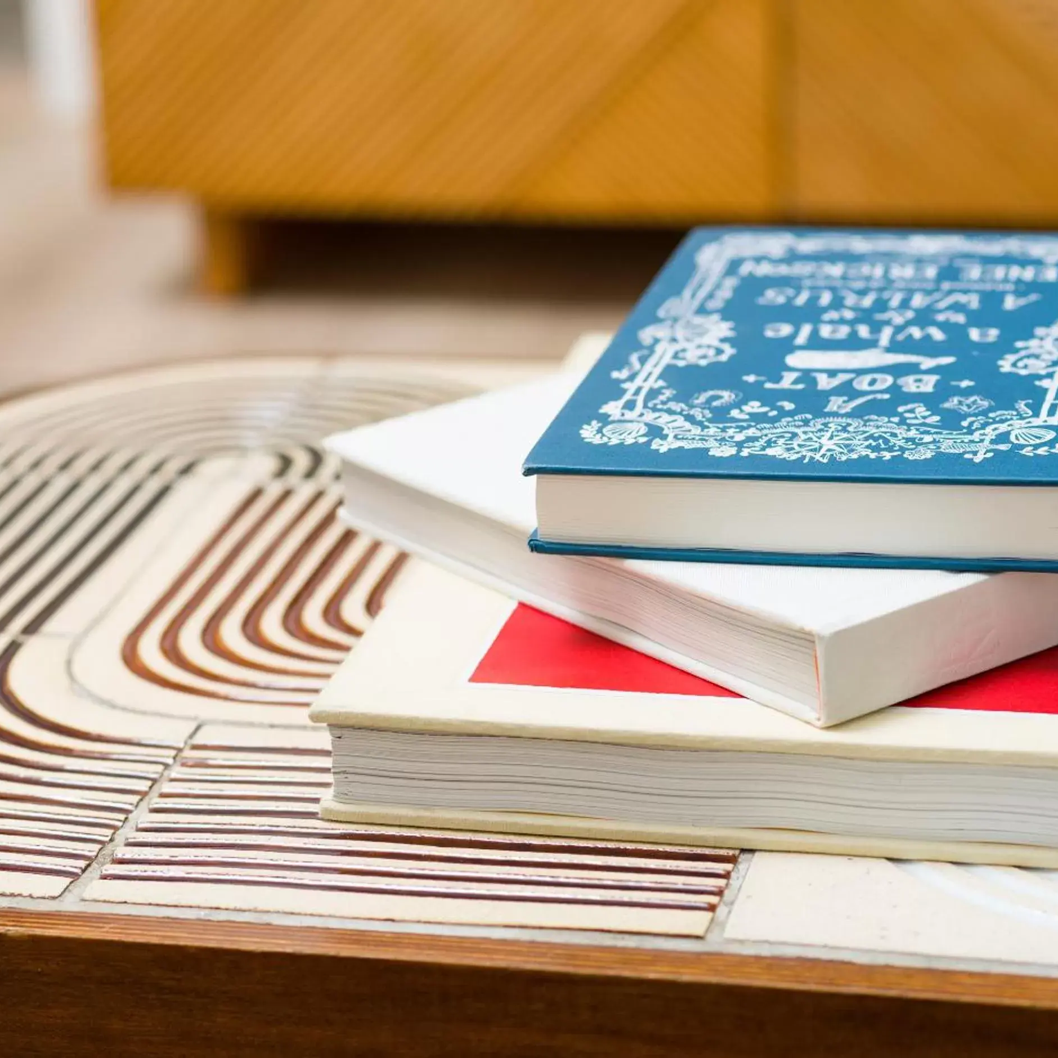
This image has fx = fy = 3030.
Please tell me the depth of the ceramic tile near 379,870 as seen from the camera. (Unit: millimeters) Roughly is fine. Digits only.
962
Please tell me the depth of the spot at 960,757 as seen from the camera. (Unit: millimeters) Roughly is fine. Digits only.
920
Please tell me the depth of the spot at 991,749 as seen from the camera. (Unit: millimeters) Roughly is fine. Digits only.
918
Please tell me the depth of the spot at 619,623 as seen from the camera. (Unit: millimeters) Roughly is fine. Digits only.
1001
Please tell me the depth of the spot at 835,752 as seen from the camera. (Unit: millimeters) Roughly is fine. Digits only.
928
